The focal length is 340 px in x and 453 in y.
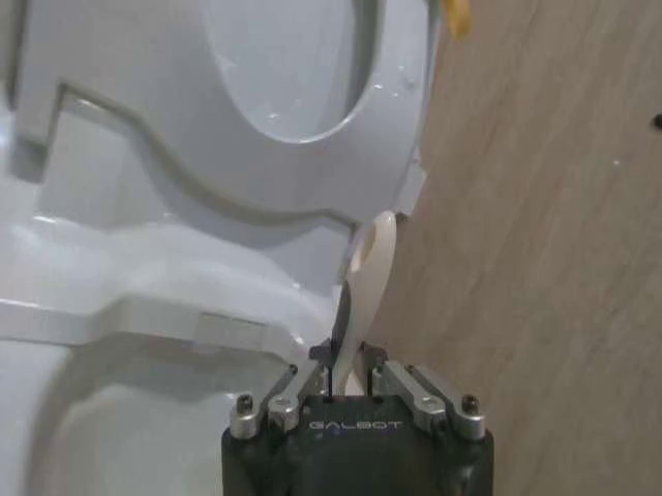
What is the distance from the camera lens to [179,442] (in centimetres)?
34.0

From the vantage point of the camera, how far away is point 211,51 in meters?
0.285

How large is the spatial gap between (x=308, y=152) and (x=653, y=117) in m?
0.528

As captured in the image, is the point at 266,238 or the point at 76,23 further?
the point at 266,238

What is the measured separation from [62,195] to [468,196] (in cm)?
65.5

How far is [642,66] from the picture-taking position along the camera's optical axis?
0.513m

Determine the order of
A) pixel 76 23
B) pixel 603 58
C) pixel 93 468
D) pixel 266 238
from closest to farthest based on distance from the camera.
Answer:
pixel 76 23 → pixel 93 468 → pixel 266 238 → pixel 603 58

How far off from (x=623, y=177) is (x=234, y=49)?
57.2cm

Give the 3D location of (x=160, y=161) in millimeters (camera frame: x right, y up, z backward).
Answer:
(-168, 67, -327)

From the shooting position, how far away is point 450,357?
2.124 feet

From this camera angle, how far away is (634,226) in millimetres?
481

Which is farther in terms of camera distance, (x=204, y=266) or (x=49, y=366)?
(x=204, y=266)

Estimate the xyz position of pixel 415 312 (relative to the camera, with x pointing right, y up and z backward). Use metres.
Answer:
(0.180, -0.097, -0.726)

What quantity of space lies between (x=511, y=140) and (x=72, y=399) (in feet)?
2.365

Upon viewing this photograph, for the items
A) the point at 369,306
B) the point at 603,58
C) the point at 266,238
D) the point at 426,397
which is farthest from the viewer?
the point at 603,58

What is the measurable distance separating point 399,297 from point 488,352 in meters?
0.218

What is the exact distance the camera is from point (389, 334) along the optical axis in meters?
0.767

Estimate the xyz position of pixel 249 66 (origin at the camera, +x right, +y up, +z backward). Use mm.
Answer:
(-85, 145, -346)

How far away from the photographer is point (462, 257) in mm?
672

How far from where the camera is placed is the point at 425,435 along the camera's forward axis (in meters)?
0.118

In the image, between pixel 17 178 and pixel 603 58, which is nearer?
pixel 17 178

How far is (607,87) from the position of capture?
0.541m

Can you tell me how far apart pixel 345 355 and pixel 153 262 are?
23.5cm
